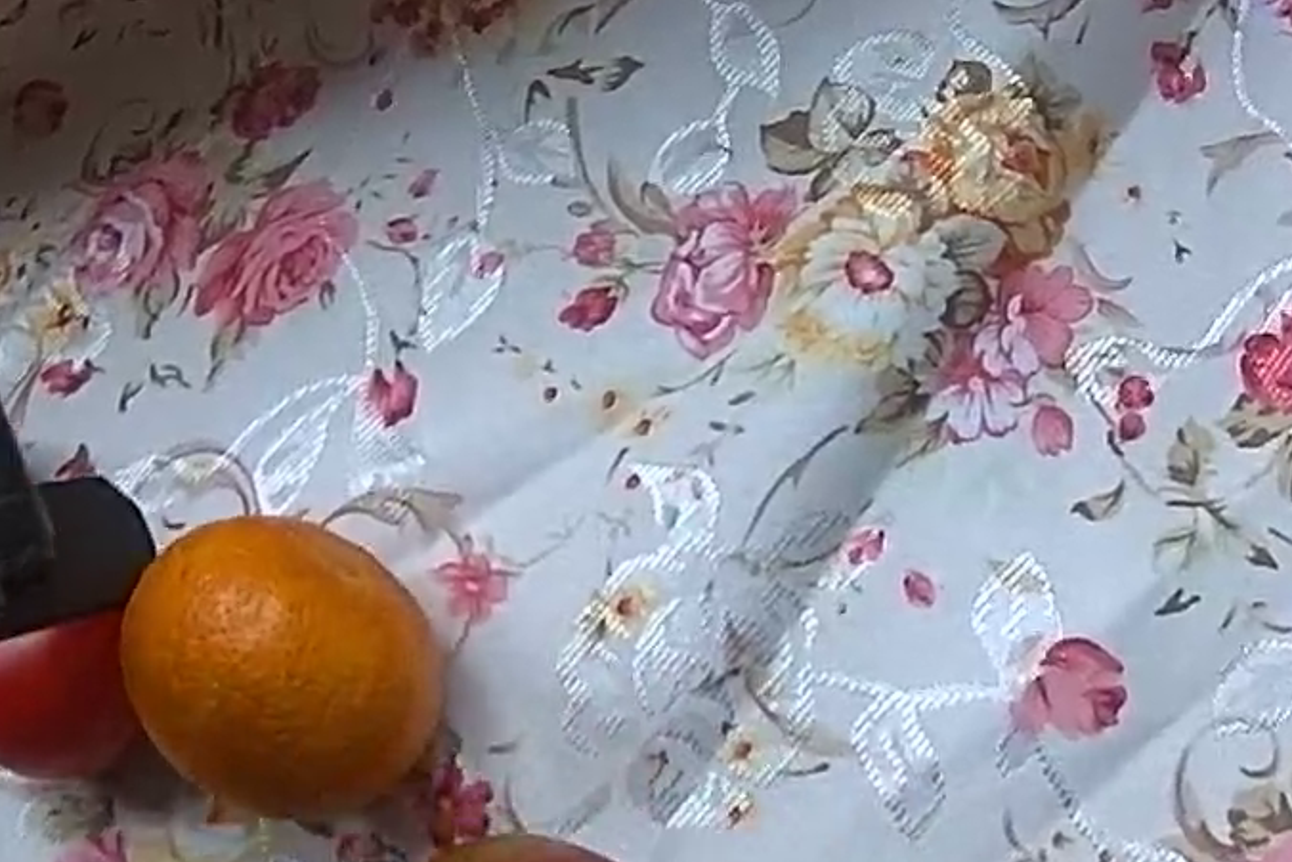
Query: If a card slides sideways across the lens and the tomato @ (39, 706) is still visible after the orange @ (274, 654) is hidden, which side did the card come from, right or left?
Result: right
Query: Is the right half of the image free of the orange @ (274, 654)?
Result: yes
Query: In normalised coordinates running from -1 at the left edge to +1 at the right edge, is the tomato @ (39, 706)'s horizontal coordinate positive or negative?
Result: negative
